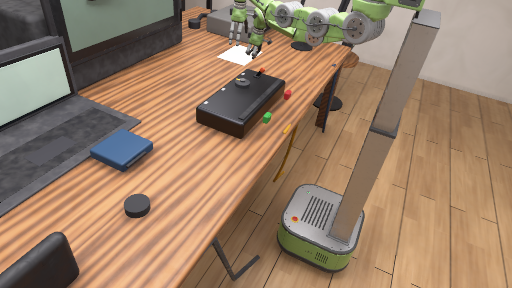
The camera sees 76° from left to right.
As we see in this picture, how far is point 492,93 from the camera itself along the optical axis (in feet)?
13.515

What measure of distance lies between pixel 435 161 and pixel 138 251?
2.765m

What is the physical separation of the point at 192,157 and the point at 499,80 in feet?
13.825

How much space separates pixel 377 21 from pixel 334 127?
85.04 inches

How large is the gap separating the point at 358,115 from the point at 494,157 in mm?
1304

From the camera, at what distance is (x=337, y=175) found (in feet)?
8.775

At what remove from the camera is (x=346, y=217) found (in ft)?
5.719

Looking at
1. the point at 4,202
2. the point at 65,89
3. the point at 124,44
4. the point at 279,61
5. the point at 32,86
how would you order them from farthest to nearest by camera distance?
the point at 279,61, the point at 124,44, the point at 65,89, the point at 32,86, the point at 4,202

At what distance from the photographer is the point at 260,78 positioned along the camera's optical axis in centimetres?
192.3

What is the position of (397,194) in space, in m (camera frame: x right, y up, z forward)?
(1.106, -0.395, 2.576)

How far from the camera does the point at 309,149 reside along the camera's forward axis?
2907mm

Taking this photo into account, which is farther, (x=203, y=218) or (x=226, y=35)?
(x=226, y=35)

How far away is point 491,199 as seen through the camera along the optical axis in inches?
104.35

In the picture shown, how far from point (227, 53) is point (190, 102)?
0.726 meters

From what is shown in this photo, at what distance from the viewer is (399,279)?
1.989 metres

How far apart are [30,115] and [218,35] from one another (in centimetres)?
154.6

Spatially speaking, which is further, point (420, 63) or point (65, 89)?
point (65, 89)

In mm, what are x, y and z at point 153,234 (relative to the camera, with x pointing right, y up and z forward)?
(-352, -310, 1130)

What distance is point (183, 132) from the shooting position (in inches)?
62.99

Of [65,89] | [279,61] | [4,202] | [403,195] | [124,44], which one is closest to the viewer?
[4,202]

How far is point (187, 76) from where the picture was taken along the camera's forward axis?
6.743 ft

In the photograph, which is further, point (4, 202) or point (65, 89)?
point (65, 89)

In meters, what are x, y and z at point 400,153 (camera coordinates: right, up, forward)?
(1.320, -0.087, 3.009)
